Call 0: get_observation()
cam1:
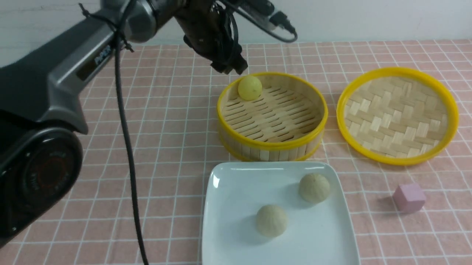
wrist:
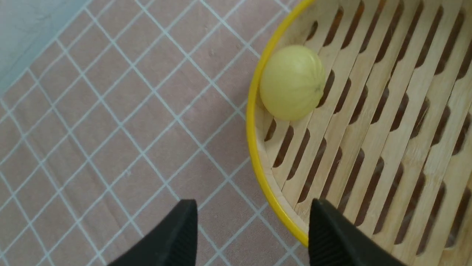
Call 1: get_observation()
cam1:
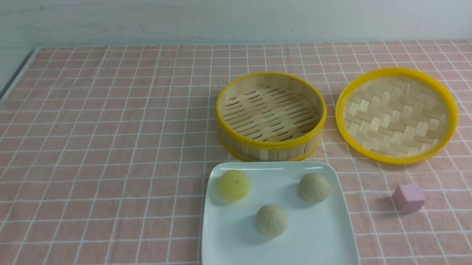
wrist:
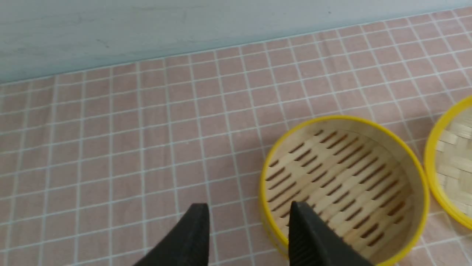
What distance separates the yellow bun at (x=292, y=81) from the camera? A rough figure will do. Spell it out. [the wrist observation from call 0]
Twenty-three centimetres.
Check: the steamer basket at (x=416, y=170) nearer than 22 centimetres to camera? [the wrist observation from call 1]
No.
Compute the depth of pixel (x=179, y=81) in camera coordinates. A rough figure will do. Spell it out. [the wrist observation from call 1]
Sixty centimetres.
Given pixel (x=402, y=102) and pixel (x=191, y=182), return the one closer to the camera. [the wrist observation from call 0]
Pixel (x=402, y=102).
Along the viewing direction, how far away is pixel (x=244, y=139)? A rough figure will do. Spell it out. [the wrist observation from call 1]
Fifty-five centimetres.
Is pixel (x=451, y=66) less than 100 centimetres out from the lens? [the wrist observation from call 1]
Yes.
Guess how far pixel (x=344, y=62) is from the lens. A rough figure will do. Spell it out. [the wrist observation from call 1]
Sixty-two centimetres.
